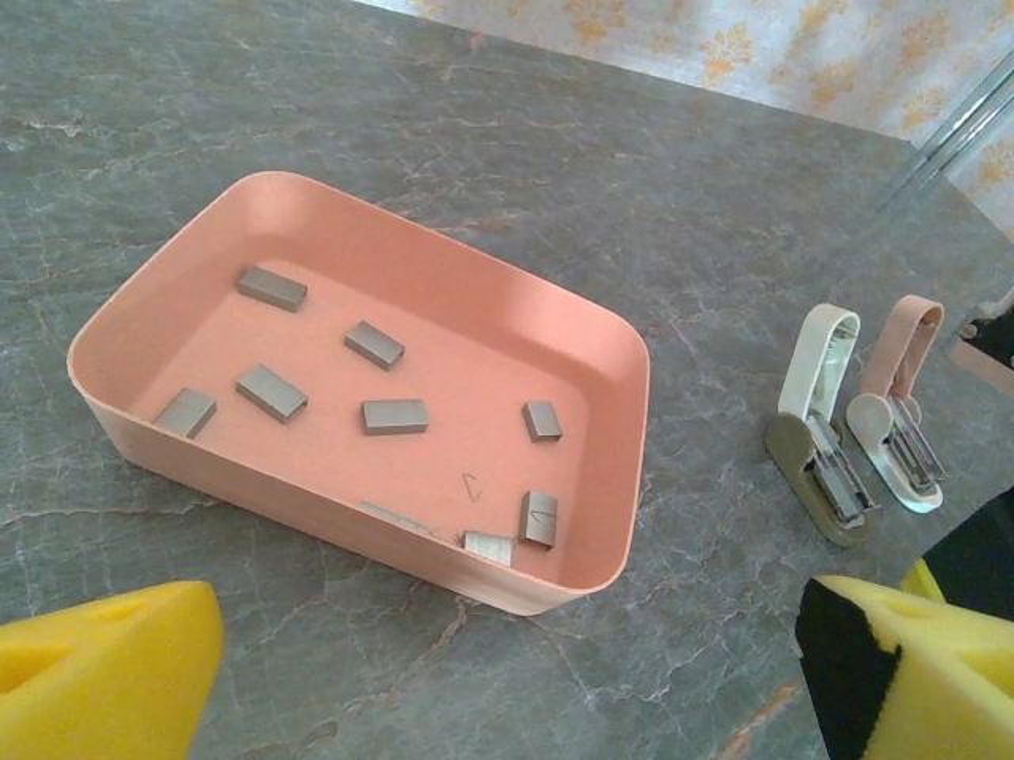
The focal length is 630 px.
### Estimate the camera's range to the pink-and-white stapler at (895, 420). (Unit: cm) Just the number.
33.1

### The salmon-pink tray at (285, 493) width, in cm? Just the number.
18.2

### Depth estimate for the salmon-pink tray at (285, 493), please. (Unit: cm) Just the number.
18.2

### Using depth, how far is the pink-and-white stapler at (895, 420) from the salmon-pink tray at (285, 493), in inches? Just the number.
12.3

